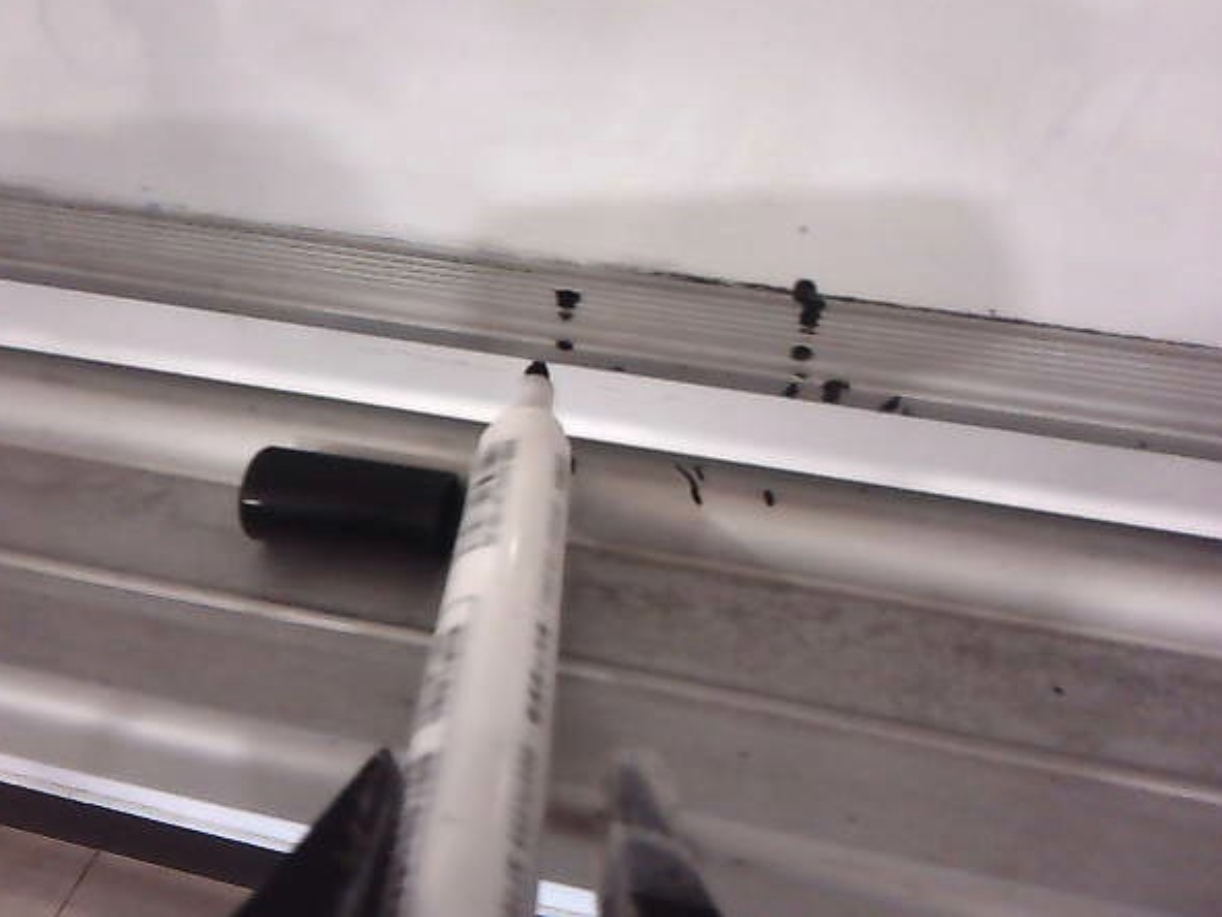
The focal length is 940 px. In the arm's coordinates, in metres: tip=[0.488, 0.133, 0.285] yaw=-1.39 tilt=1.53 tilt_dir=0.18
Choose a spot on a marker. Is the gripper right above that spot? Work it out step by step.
Marker: pixel (494, 639)
Where the gripper would land: (495, 783)
Error right in the image ≈ 0.000 m
Error up in the image ≈ 0.008 m
Image right, in the arm's axes = (cos(yaw), sin(yaw)) = (cos(-1.39), sin(-1.39)) = (0.180, -0.984)
Image up, in the arm's axes = (-sin(yaw), cos(yaw)) = (0.984, 0.180)
Move = error right × image right + error up × image up = 0.000 × (0.180, -0.984) + 0.008 × (0.984, 0.180) = (0.008, 0.001) m
Target = tip + move = (0.488, 0.133) + (0.008, 0.001) = (0.496, 0.134) m
Length of the move = √(0.008² + 0.001²) = 0.008 m
Lined up (within 0.02 m)? 0.008 < 0.02, so yes
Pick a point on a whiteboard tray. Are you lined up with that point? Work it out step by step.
Whiteboard tray: pixel (903, 610)
Where the gripper would land: (495, 783)
Error right in the image ≈ 0.054 m
Error up in the image ≈ 0.042 m
Image right, in the arm's axes = (cos(yaw), sin(yaw)) = (cos(-1.39), sin(-1.39)) = (0.180, -0.984)
Image up, in the arm's axes = (-sin(yaw), cos(yaw)) = (0.984, 0.180)
Move = error right × image right + error up × image up = 0.054 × (0.180, -0.984) + 0.042 × (0.984, 0.180) = (0.051, -0.046) m
Target = tip + move = (0.488, 0.133) + (0.051, -0.046) = (0.539, 0.087) m
Length of the move = √(0.051² + (-0.046)²) = 0.069 m
Lined up (within 0.02 m)? 0.069 ≥ 0.02, so no
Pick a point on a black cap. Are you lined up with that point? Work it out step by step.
Black cap: pixel (349, 494)
Where the gripper would land: (495, 783)
Error right in the image ≈ -0.029 m
Error up in the image ≈ 0.056 m
Image right, in the arm's axes = (cos(yaw), sin(yaw)) = (cos(-1.39), sin(-1.39)) = (0.180, -0.984)
Image up, in the arm's axes = (-sin(yaw), cos(yaw)) = (0.984, 0.180)
Move = error right × image right + error up × image up = -0.029 × (0.180, -0.984) + 0.056 × (0.984, 0.180) = (0.050, 0.039) m
Target = tip + move = (0.488, 0.133) + (0.050, 0.039) = (0.538, 0.172) m
Length of the move = √(0.050² + 0.039²) = 0.063 m
Lined up (within 0.02 m)? 0.063 ≥ 0.02, so no
